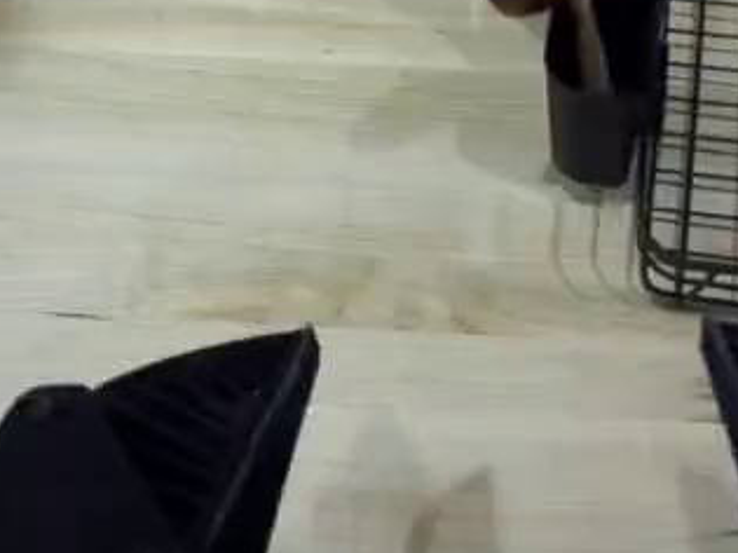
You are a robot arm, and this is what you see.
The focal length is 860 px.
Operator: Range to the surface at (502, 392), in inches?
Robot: 18.9 inches
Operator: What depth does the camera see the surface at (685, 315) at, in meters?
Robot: 0.485 meters
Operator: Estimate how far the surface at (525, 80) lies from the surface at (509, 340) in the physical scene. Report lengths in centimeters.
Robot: 18.1 centimeters
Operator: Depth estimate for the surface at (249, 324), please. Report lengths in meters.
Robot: 0.508 meters
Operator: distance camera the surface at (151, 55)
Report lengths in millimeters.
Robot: 590 millimeters
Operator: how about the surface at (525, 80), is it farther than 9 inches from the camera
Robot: yep
